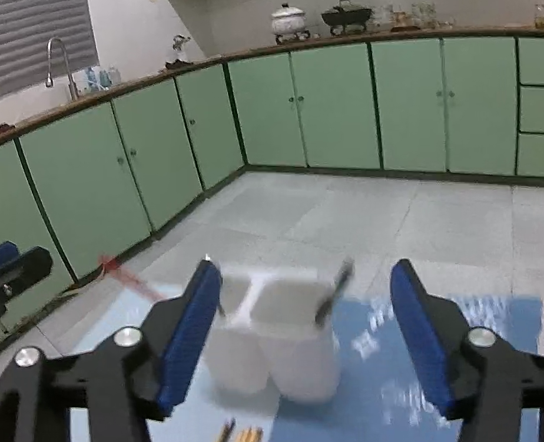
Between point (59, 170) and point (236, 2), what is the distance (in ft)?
6.253

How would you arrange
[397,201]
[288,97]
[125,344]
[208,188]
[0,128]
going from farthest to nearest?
[208,188] → [288,97] → [397,201] → [0,128] → [125,344]

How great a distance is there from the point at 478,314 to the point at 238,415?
303 millimetres

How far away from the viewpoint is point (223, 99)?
7.061 ft

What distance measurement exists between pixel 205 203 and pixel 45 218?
3.227 ft

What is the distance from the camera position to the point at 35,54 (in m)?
1.560

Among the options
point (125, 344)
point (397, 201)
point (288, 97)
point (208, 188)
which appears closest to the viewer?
point (125, 344)

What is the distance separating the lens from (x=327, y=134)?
1.987m

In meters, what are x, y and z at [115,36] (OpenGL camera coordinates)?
(-1.049, 1.156, -1.965)

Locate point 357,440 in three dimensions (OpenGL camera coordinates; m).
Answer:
(0.075, -0.213, -0.293)

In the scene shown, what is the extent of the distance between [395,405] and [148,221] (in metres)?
1.646

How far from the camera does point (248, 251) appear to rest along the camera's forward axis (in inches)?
62.82

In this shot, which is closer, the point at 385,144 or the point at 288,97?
the point at 385,144

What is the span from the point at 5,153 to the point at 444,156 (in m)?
2.031

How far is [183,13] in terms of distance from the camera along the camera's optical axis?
2.375m

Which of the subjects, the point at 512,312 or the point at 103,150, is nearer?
the point at 512,312

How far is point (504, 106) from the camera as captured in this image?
1.371 m

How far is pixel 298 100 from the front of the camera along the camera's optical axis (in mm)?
1973

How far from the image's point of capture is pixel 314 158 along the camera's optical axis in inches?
83.69

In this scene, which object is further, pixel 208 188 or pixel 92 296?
pixel 208 188

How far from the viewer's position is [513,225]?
1.283 meters

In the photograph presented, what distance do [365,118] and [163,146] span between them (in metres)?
1.077

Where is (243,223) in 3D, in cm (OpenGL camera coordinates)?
(-14.3, -1.6, -181.5)
